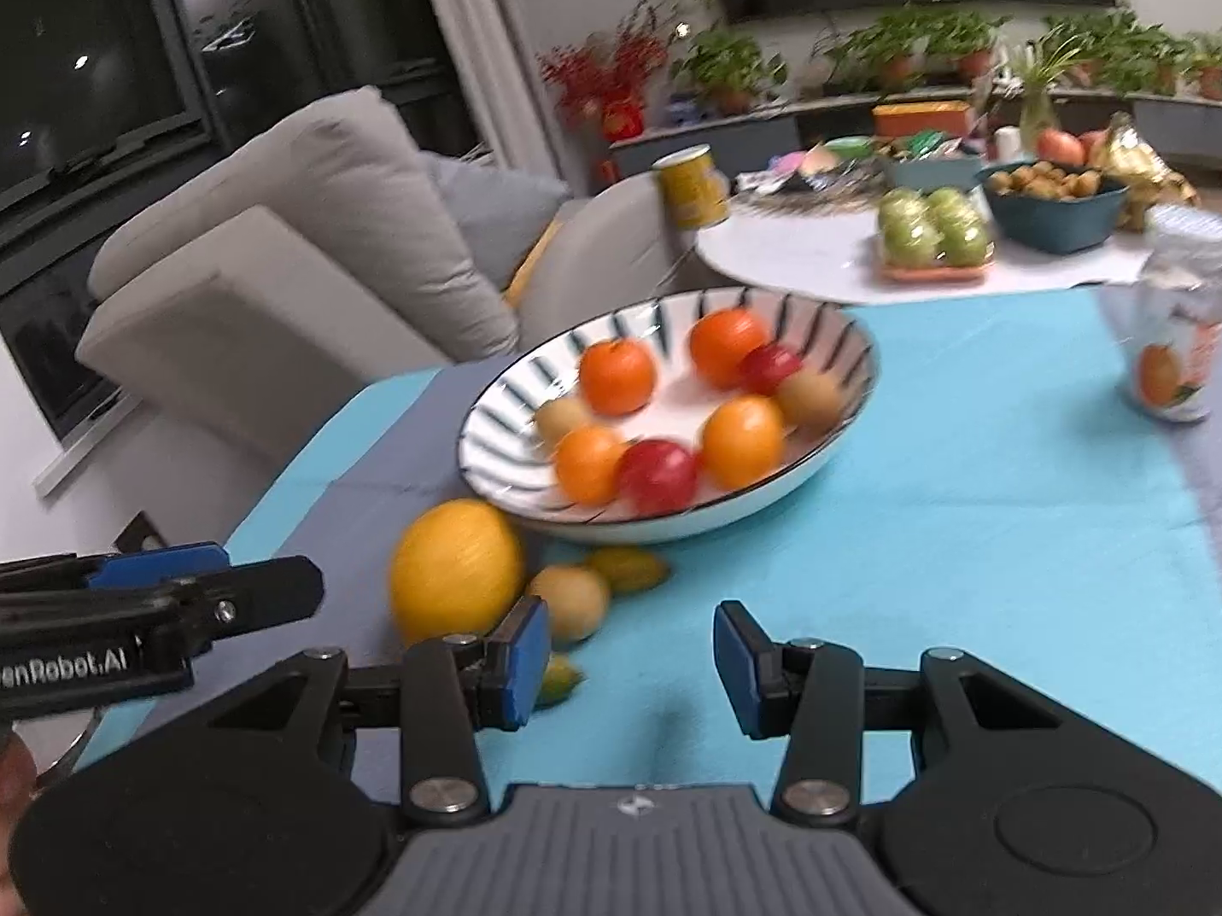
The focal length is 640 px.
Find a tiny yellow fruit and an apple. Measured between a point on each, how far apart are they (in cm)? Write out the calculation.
Tiny yellow fruit: pixel (630, 568), depth ≈ 21.4 cm
Apple: pixel (658, 472), depth ≈ 22.2 cm
Difference in the image plane ≈ 3.4 cm
Depth difference = 22.2 - 21.4 = 0.8 cm
Total distance = sqrt(difference in the image plane^2 + depth difference^2) = sqrt(3.4^2 + 0.8^2) = 3.5 cm
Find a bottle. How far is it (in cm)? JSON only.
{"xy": [1166, 337], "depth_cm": 18.4}
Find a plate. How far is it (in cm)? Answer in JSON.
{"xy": [502, 457], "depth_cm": 27.8}
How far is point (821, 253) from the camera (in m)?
0.730
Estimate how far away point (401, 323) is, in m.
0.589
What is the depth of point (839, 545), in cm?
21.1
